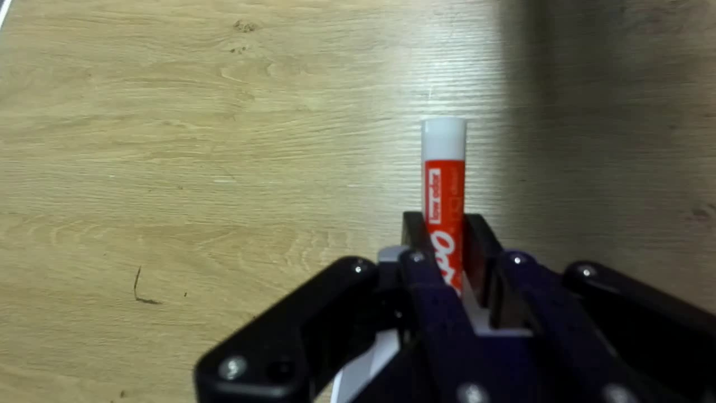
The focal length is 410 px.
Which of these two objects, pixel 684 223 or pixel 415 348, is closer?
pixel 415 348

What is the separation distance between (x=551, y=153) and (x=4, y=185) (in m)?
0.535

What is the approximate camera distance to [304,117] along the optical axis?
0.367 m

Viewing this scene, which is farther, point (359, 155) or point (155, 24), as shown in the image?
point (155, 24)

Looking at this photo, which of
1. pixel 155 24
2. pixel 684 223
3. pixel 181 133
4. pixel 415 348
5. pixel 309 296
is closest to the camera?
pixel 415 348

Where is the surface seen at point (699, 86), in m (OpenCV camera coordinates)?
(0.243, -0.083, 0.295)

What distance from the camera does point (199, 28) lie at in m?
0.428

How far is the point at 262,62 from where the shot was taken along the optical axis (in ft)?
1.297

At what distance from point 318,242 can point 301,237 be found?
1.5 centimetres

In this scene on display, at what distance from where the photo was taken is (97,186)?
1.325ft

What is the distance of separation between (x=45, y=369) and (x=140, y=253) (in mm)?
130

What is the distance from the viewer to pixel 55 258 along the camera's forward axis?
39.3 cm

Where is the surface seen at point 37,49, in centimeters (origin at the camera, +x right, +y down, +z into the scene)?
(-38.0, -18.0, 48.2)

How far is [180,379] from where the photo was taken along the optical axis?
0.330 m

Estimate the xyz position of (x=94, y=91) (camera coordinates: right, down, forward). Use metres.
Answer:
(-0.286, -0.119, 0.440)

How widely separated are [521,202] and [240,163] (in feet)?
0.784

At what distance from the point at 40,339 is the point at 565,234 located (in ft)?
1.491

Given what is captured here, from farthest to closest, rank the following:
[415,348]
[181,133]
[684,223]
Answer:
[181,133] → [684,223] → [415,348]

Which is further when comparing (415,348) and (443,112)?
(443,112)

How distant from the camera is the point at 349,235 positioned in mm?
327

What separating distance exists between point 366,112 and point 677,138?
0.754 ft

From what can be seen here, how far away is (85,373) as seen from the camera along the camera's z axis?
35.3cm

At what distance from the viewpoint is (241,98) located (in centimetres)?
39.0
